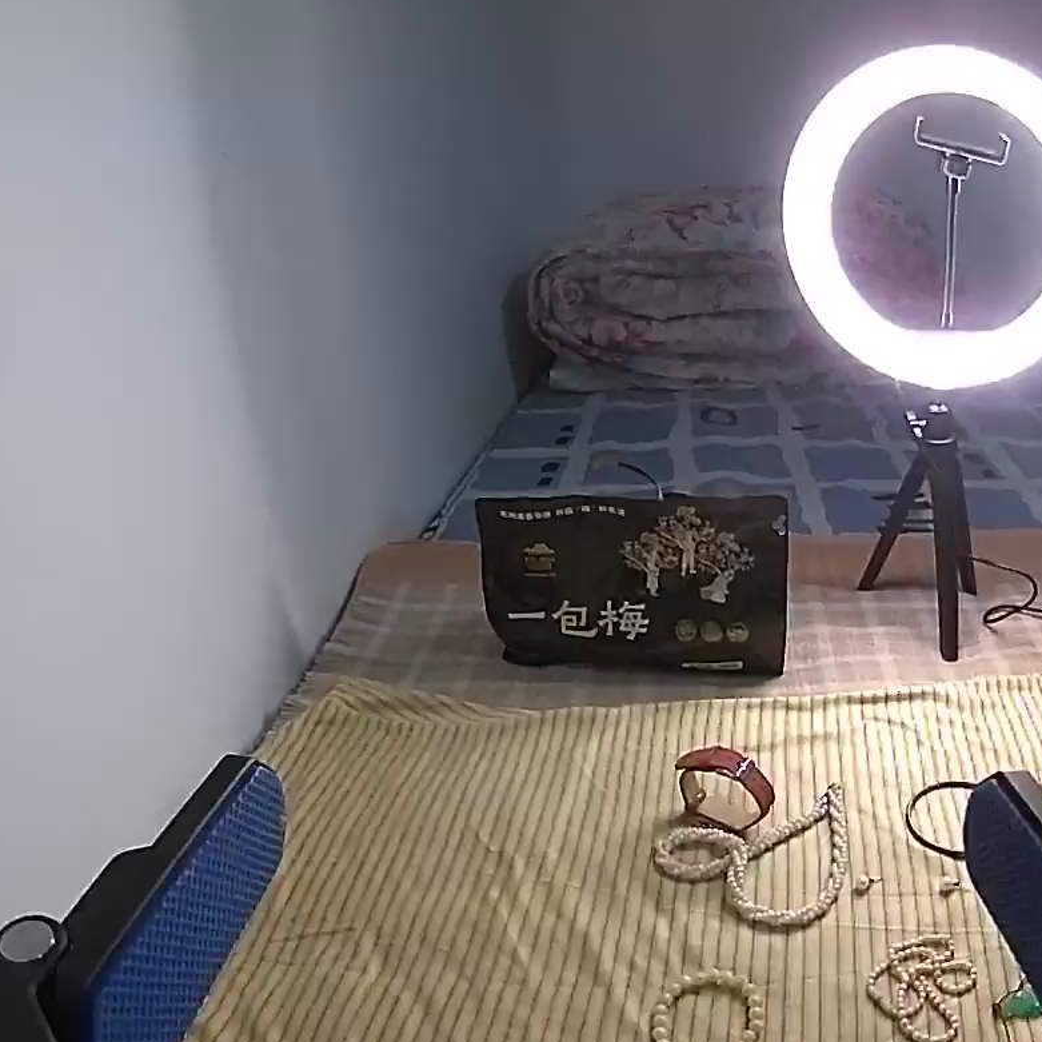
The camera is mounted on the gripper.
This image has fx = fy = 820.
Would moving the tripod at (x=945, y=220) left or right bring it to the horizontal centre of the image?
Left
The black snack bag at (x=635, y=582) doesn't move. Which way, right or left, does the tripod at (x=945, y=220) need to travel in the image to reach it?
Left
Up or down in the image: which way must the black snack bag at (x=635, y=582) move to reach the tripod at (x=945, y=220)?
Up
